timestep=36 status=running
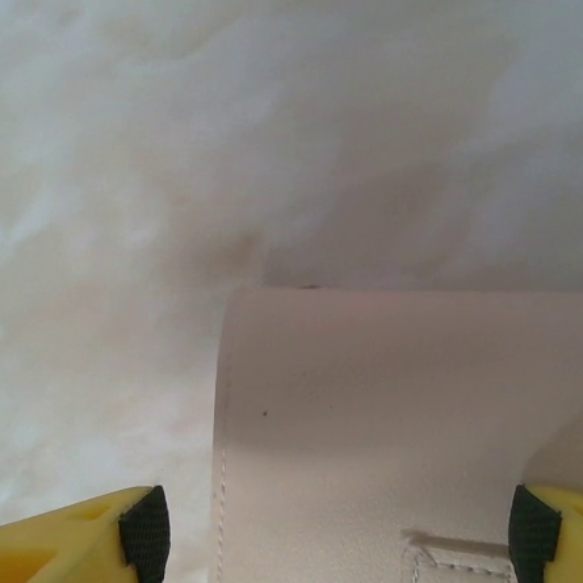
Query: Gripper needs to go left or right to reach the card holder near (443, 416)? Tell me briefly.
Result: The answer is right.
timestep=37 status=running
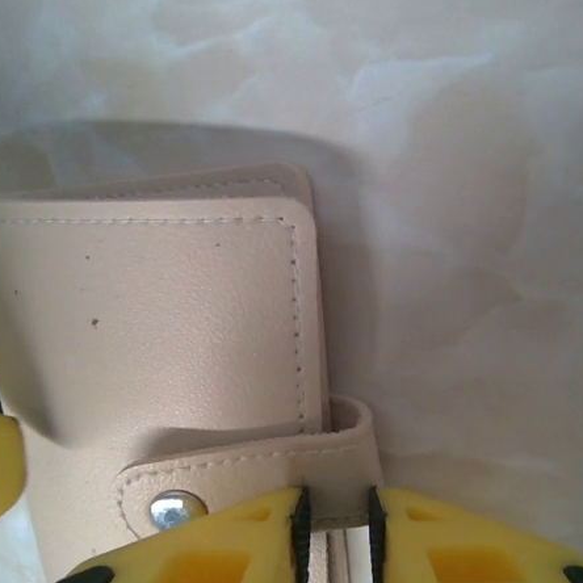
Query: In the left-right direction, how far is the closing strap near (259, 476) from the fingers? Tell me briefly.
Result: Probably 1.4 centimetres to the left.
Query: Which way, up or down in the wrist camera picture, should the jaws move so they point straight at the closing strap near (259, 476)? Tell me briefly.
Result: Up, toward the closing strap near (259, 476).
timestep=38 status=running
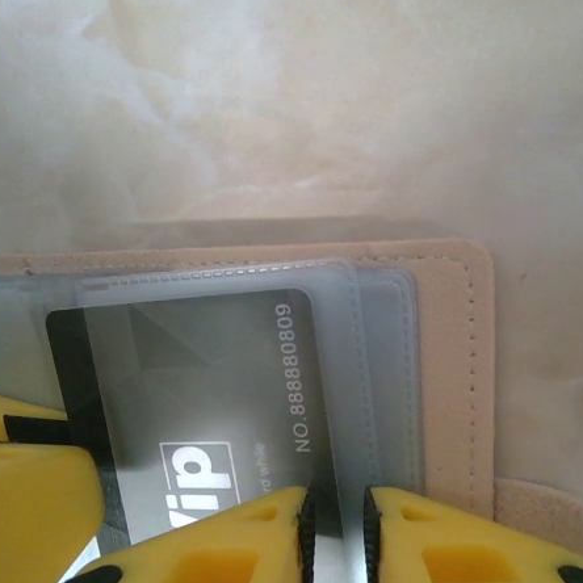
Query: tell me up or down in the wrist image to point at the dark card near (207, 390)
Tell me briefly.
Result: Should be up.
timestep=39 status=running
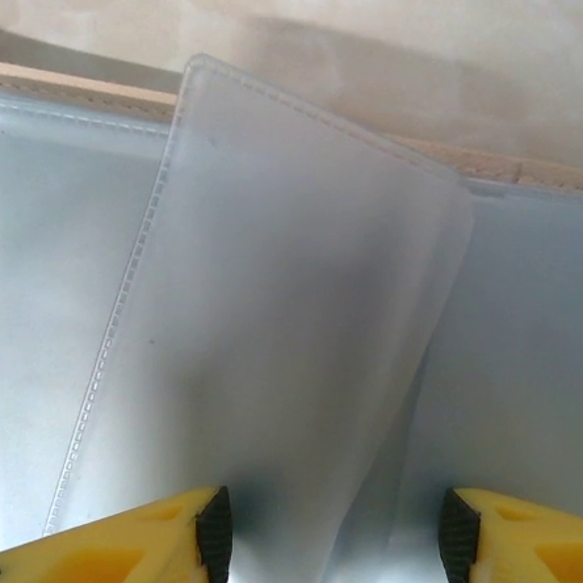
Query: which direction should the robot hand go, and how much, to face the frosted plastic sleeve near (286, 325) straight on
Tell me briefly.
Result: 0.9 centimetres to the left and 3.4 centimetres up, roughly.
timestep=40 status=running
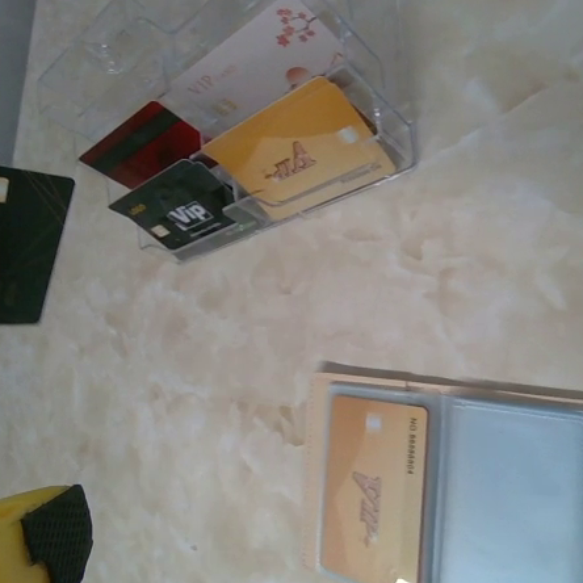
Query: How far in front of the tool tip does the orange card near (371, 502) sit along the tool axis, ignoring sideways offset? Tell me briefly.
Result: I'd say 11.2 centimetres.
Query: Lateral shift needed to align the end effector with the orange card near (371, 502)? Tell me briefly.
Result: Looks like 1.5 centimetres to the right.
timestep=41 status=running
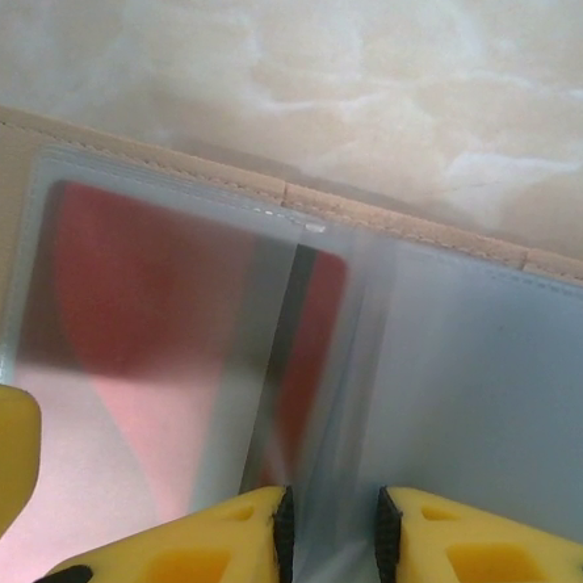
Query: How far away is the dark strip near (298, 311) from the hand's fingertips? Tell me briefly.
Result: It's 3.7 centimetres.
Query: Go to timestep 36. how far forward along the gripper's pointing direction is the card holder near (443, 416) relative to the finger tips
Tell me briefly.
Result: 1.0 centimetres.
